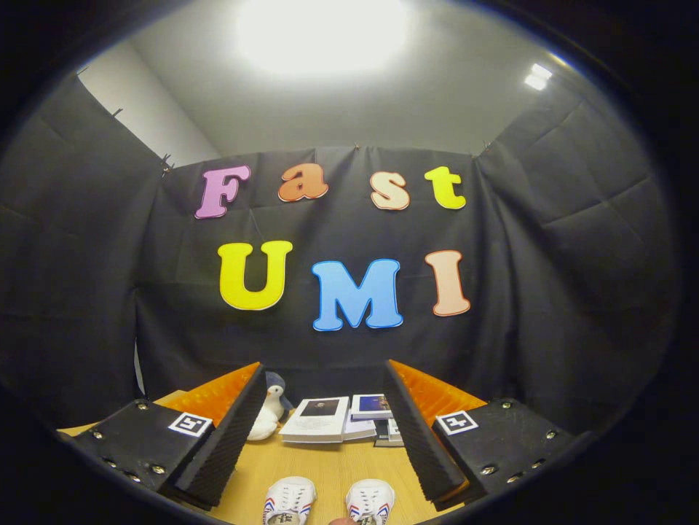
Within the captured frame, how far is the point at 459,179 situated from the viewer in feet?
3.702

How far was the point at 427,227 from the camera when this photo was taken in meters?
1.030

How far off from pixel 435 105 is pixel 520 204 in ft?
5.350

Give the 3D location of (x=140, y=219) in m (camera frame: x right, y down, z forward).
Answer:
(-1.029, -0.264, 0.839)

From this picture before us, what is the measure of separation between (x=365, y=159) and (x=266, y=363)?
121.4cm

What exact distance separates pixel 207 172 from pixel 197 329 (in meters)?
0.960

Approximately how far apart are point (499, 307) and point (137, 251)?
1.686m

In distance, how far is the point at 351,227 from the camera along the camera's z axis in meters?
1.018

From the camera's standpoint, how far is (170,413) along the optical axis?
0.182 feet

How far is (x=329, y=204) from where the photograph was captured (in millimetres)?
1050

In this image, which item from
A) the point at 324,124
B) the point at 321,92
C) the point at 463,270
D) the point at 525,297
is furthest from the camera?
the point at 324,124

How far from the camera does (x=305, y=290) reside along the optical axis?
0.922 meters

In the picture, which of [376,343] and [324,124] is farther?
[324,124]

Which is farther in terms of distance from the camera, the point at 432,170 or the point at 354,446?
the point at 432,170

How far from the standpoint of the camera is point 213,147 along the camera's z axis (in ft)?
7.068

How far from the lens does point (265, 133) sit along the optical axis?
2.077 metres

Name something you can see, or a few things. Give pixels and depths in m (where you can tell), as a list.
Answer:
- wooden table (329, 467)
- small white plush penguin (271, 409): 0.553 m

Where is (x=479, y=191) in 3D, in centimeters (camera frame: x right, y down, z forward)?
(68.4, -42.5, 106.6)
